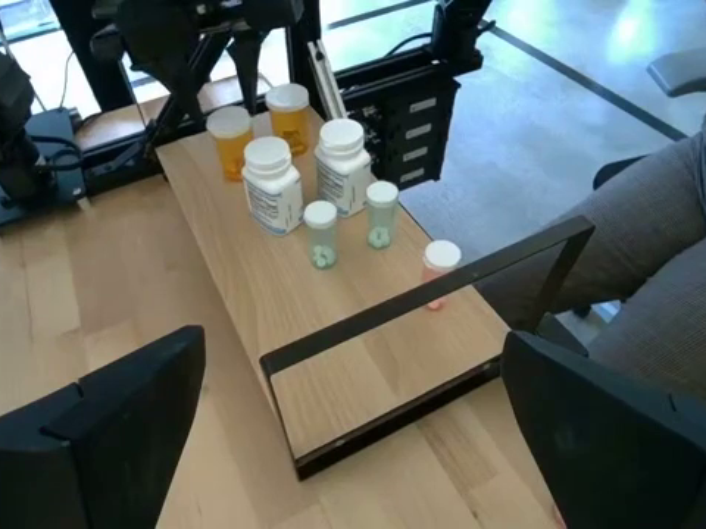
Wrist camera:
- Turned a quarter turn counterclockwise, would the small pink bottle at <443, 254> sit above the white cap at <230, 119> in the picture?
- yes
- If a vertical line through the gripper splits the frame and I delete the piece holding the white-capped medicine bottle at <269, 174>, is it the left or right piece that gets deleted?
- left
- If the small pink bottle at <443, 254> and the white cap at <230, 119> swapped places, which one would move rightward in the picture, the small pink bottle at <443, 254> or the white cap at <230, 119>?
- the white cap
